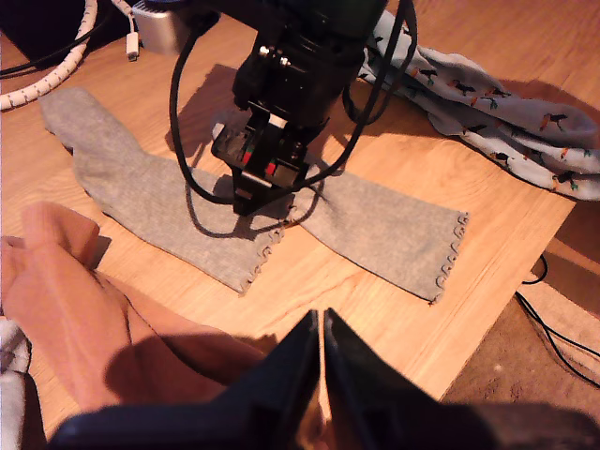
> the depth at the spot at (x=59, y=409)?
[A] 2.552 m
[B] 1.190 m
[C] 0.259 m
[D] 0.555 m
C
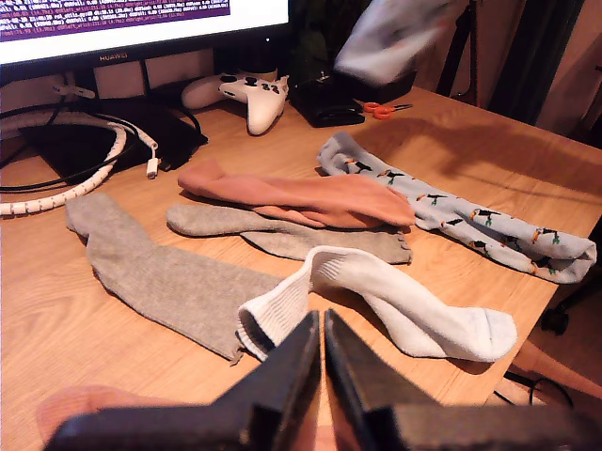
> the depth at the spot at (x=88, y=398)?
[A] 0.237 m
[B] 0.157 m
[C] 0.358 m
A
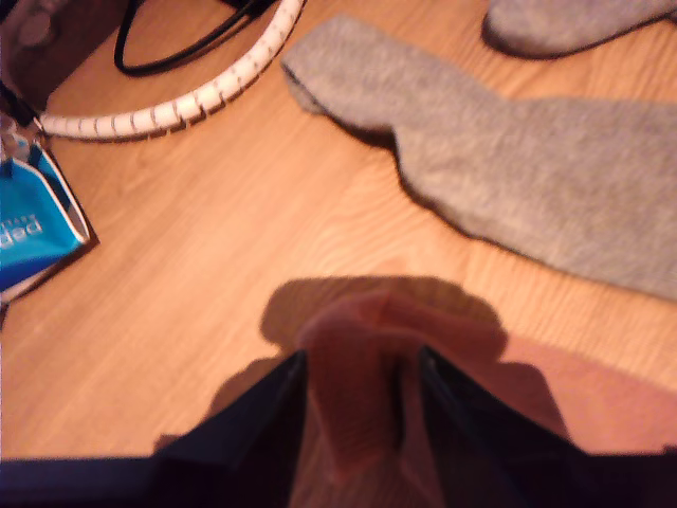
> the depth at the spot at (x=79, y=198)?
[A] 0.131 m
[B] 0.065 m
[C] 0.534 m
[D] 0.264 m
D
